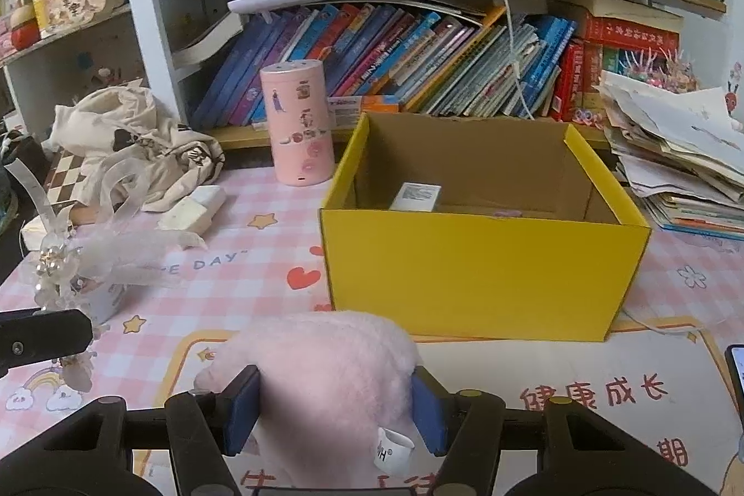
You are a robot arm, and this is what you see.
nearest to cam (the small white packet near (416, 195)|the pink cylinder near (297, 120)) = the small white packet
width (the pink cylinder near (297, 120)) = 8.2 centimeters
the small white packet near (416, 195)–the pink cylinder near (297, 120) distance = 20.0 centimeters
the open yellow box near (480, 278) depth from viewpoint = 28.7 centimeters
